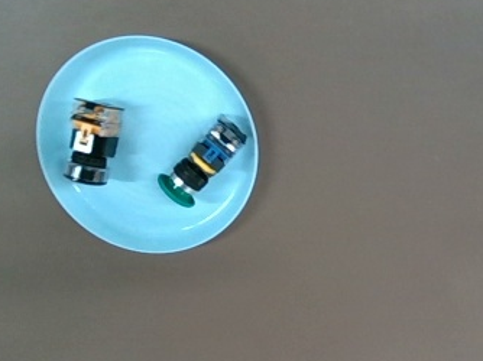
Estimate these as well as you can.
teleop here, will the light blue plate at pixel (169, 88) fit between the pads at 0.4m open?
Yep
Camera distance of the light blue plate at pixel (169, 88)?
Roughly 46.8cm from the viewpoint.
